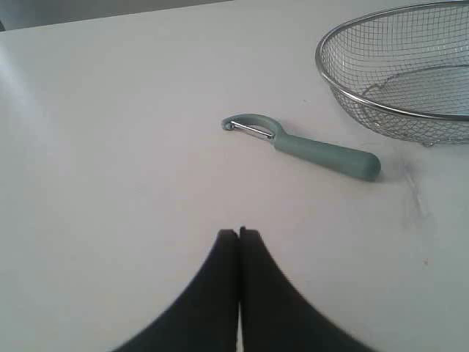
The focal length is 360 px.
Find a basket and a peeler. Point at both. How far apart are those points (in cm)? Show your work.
Basket: pixel (344, 96), depth ≈ 35.0 cm
Peeler: pixel (308, 147), depth ≈ 32.5 cm
Offset across the image ≈ 6.4 cm
Depth offset = 35.0 - 32.5 = 2.5 cm
Distance = √(offset across the image² + depth offset²) = √(6.4² + 2.5²) = 6.9 cm
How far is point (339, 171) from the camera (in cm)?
31.4
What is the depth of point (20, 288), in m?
0.26
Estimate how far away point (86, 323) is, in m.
0.23
